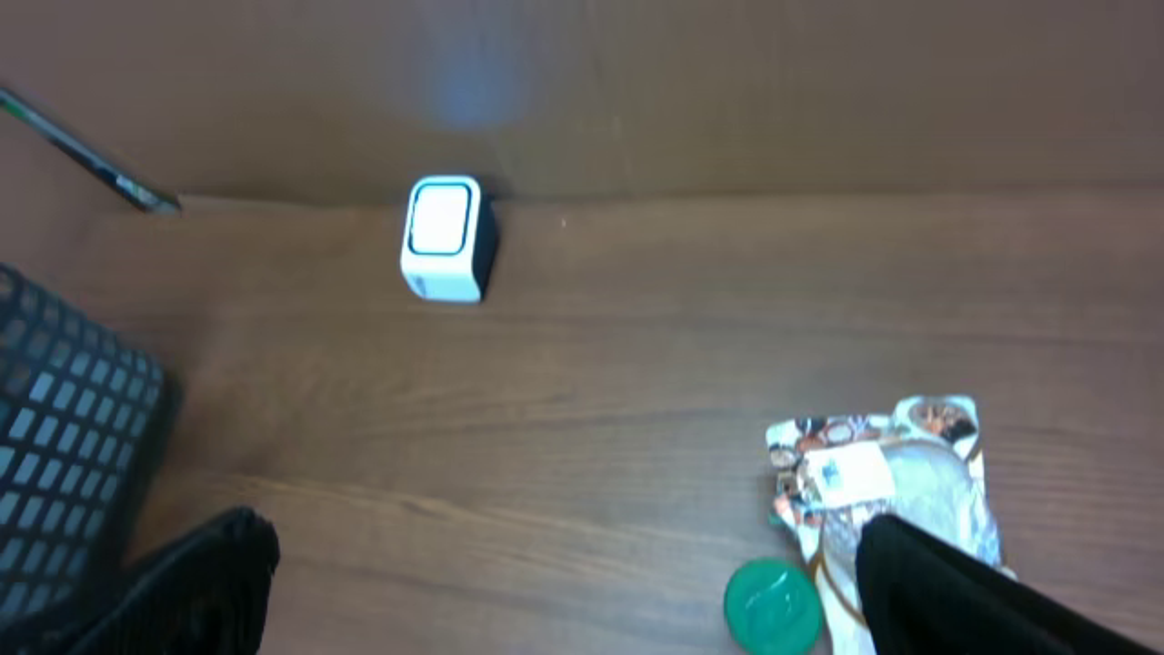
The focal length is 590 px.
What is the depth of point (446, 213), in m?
0.663
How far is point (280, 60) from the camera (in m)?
0.632
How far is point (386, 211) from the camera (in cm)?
80.4
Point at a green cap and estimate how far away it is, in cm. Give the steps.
Pixel: (773, 612)
Edges: (724, 606), (821, 606)
Apparent size = 821 - 724 = 97 px
True size ≈ 6.4 cm
Depth = focal length × true size / apparent size = 590 × 6.4 / 97 = 38.9 cm
